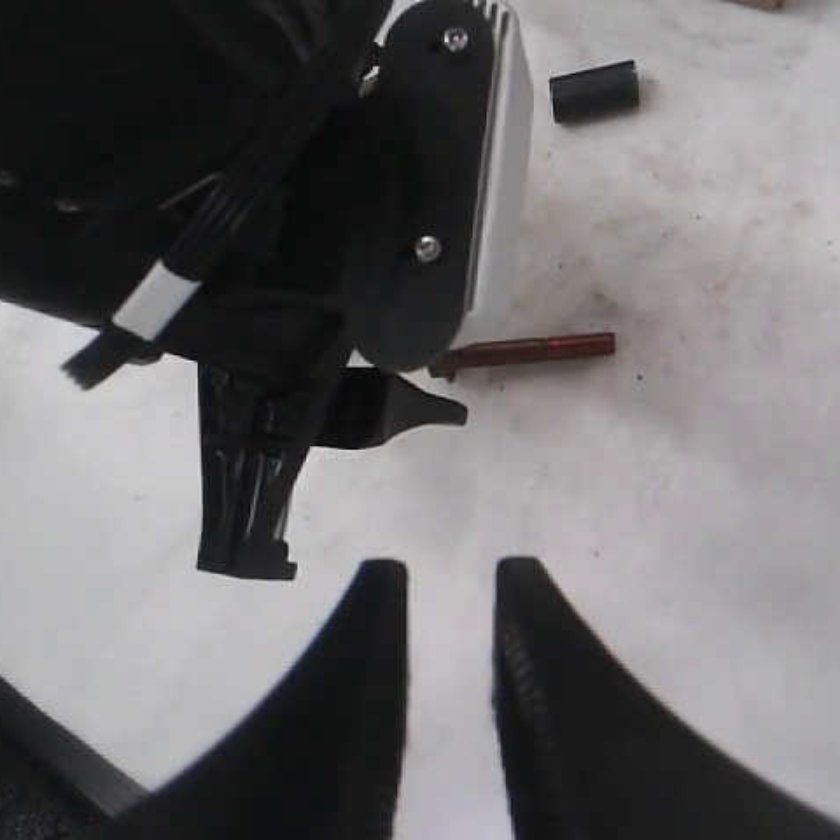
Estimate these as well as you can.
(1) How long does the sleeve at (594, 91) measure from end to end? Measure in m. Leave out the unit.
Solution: 0.034
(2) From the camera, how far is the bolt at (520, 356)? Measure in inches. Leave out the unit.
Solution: 13.1
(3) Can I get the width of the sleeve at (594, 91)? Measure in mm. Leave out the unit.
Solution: 18
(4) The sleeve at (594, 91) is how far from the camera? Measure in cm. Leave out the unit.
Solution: 33.5
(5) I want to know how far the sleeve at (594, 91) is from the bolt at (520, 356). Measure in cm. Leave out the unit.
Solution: 10.7
